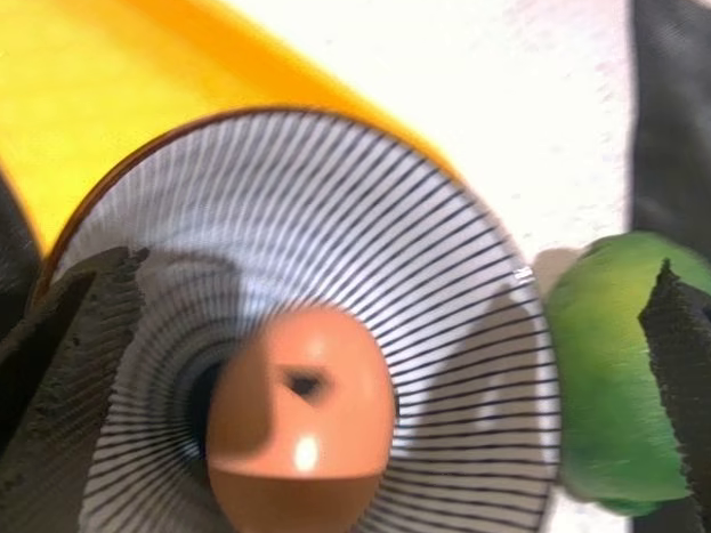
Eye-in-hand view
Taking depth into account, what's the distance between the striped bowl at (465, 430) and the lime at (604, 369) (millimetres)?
56 mm

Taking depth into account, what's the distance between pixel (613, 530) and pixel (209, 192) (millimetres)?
188 mm

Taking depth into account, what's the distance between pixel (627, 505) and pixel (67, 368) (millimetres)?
223 mm

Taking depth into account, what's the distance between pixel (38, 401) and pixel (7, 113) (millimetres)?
128 mm

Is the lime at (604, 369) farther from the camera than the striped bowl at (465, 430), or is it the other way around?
the lime

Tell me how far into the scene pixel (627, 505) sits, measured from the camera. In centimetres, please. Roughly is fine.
26 cm

